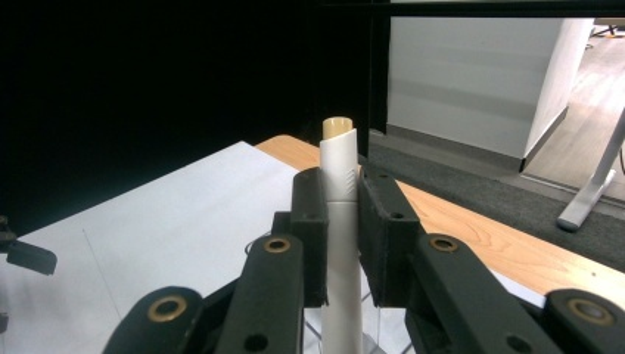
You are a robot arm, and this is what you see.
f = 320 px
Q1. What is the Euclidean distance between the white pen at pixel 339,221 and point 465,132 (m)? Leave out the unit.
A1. 1.764

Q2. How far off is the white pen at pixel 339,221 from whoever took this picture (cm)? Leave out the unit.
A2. 9.4

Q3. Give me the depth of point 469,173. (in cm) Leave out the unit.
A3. 159.4

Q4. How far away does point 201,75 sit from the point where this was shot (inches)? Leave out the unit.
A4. 40.1

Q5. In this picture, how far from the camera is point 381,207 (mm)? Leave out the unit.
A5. 80

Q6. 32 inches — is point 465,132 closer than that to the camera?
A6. Nope.

